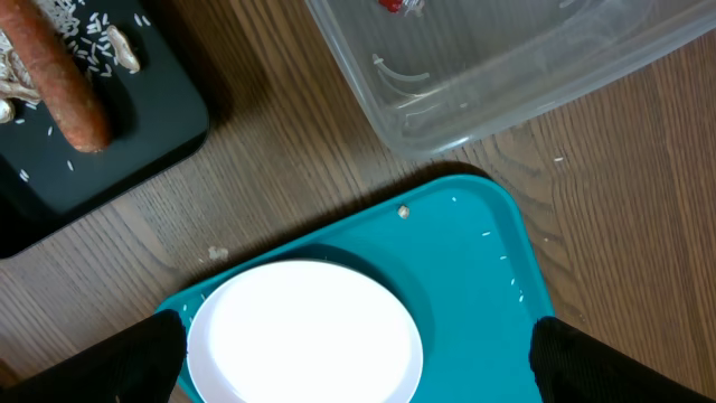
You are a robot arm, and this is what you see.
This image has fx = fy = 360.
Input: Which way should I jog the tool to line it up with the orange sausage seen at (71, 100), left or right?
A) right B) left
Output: B) left
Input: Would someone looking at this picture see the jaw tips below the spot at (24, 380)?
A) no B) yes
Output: A) no
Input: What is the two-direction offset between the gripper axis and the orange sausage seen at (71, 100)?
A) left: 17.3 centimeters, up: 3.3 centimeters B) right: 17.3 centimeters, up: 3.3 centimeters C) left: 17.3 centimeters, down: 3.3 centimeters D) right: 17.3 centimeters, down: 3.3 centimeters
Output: A) left: 17.3 centimeters, up: 3.3 centimeters
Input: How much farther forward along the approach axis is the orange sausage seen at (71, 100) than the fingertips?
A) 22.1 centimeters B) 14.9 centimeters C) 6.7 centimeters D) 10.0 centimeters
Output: B) 14.9 centimeters
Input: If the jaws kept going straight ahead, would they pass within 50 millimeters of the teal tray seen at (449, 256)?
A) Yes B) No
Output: B) No
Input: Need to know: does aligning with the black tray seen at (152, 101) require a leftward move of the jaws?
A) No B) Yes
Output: B) Yes
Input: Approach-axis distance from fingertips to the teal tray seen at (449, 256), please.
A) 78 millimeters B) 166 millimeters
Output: B) 166 millimeters
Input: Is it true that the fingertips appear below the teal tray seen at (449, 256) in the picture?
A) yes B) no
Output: A) yes
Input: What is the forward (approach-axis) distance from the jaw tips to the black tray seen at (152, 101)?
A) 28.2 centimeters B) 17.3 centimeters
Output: B) 17.3 centimeters
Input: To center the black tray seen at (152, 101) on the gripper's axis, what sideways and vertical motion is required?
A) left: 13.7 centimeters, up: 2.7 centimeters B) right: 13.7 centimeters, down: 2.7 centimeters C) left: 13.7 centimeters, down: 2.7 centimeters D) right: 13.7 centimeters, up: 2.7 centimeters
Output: A) left: 13.7 centimeters, up: 2.7 centimeters
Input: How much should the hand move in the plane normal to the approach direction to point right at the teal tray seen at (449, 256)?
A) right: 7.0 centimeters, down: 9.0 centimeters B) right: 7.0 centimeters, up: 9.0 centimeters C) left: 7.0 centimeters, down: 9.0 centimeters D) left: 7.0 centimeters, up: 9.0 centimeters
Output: A) right: 7.0 centimeters, down: 9.0 centimeters
